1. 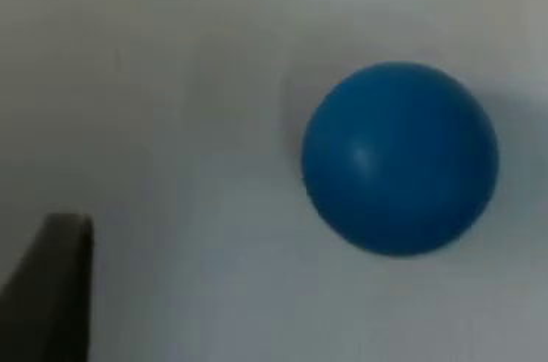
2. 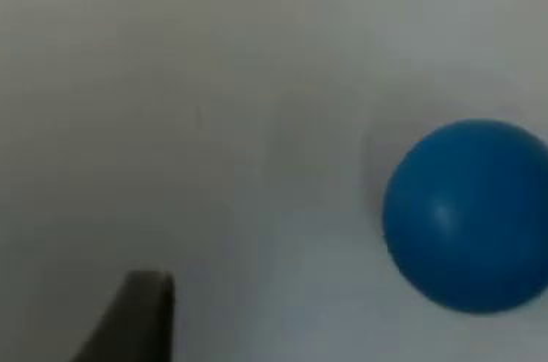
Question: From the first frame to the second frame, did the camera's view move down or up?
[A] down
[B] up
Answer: [B] up

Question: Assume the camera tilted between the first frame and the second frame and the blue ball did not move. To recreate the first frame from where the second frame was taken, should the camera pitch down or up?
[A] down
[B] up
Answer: [A] down

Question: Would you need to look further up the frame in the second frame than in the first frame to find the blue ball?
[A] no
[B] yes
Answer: [A] no

